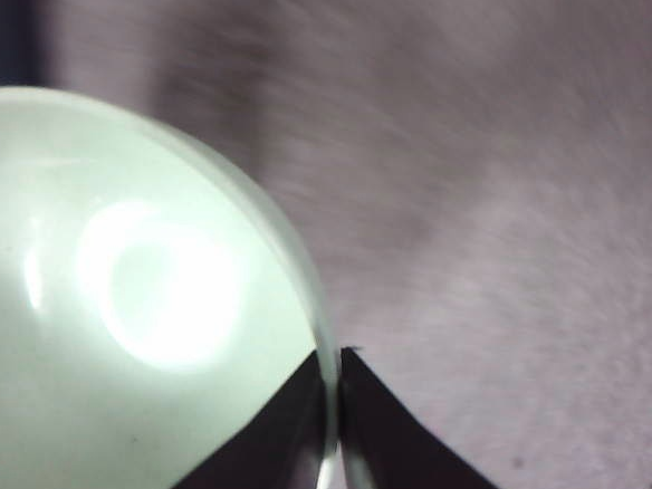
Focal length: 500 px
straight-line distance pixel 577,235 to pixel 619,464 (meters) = 0.097
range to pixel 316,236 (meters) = 0.209
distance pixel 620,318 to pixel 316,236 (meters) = 0.120
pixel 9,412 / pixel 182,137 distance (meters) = 0.103
